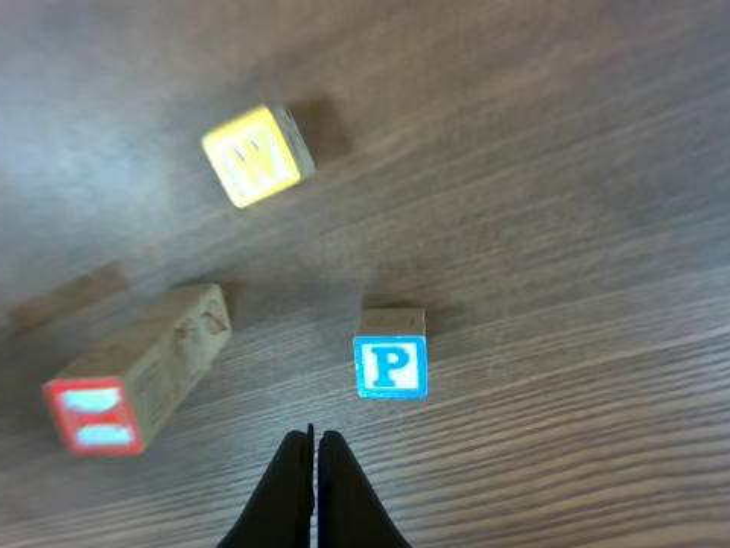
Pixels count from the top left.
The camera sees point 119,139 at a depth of 218 millimetres.
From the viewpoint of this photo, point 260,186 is 190 millimetres away.
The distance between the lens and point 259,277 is 235 millimetres.
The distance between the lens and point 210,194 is 223 millimetres.
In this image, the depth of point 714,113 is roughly 195 millimetres.
